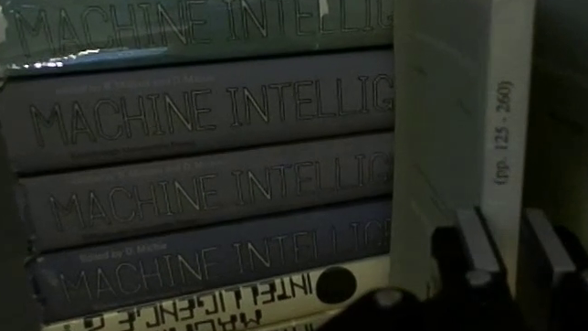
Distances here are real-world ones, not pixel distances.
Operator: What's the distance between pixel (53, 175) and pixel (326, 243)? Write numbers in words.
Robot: Fourteen centimetres.
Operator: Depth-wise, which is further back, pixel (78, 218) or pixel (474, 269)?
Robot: Pixel (78, 218).
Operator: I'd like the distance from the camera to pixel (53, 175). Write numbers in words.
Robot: Thirty-one centimetres.
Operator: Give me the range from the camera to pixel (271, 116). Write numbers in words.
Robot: Thirty-one centimetres.
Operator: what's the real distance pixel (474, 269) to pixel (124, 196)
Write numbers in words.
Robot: Twenty-two centimetres.
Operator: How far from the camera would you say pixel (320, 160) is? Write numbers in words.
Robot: Thirty-two centimetres.
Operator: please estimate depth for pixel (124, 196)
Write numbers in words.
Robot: Thirty-one centimetres.
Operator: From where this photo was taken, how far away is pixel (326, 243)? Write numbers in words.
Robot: Thirty-four centimetres.
